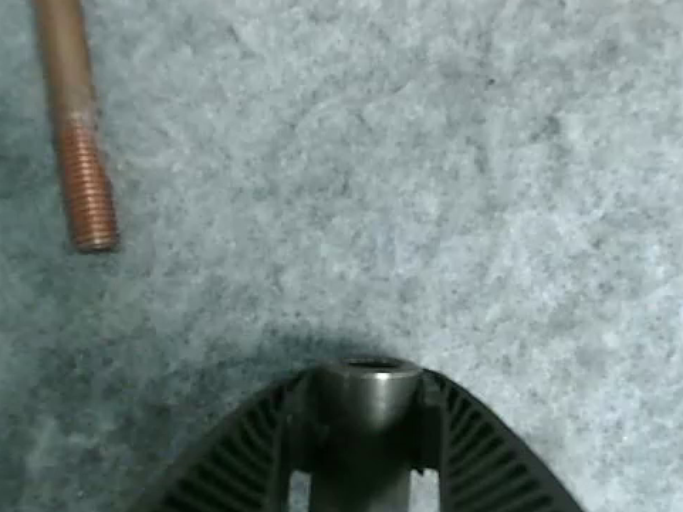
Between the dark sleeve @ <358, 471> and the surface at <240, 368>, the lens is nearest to the dark sleeve @ <358, 471>.
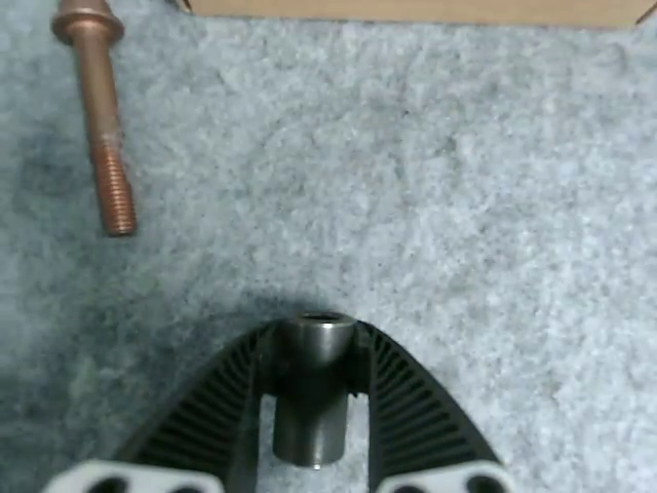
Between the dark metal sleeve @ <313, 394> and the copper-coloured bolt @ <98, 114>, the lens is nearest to the dark metal sleeve.
